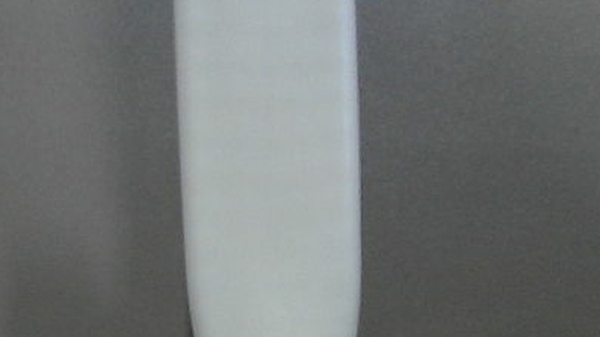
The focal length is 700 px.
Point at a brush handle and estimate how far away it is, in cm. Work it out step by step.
Position in the image: (268, 89)
Endpoints: (184, 236), (358, 230)
Span in pixels = sqrt((358 - 184)**2 + (236 - 230)**2) = 174 px
Real span ~ 4.6 cm
Depth = focal length * real span / span in pixels = 700 * 4.6 / 174 = 18.5 cm
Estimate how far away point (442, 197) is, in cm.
20.2
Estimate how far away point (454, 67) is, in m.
0.201
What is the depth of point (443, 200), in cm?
20.2
